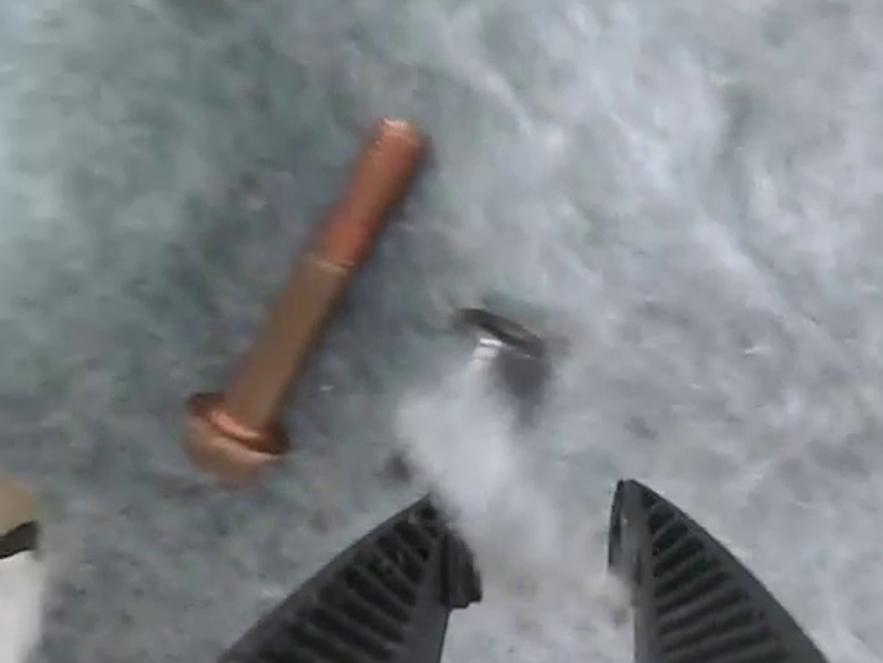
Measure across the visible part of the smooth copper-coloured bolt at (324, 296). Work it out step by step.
True span ≈ 7.4 cm
Edge pixels: (206, 470), (427, 146)
Span in the image = √((427 - 206)² + (470 - 146)²) = 392 px
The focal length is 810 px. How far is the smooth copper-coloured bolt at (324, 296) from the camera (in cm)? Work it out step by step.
Depth = focal length · true span / span in the image = 810 · 7.4 / 392 = 15.3 cm
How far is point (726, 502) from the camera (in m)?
0.17
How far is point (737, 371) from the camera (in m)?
0.16
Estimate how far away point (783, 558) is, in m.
0.17
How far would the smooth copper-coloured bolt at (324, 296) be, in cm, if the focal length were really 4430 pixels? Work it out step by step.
Depth = focal length · true span / span in the image = 4430 · 7.4 / 392 = 83.6 cm
